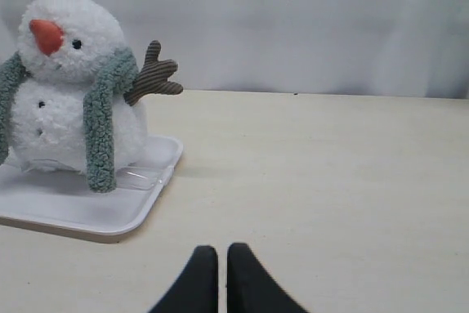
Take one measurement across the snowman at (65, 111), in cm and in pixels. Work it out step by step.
Physical size ≈ 18.1 cm
Endpoints: (31, 168), (119, 24)
Apparent size = √((119 − 31)² + (168 − 24)²) = 169 px
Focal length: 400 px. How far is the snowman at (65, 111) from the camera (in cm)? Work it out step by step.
Distance from the camera = focal length × physical size / apparent size = 400 × 18.1 / 169 = 42.8 cm
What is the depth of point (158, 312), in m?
0.078
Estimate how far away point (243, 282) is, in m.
0.091
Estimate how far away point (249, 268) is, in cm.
9.8
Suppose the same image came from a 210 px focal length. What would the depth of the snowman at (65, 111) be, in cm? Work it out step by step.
Distance from the camera = focal length × physical size / apparent size = 210 × 18.1 / 169 = 22.5 cm
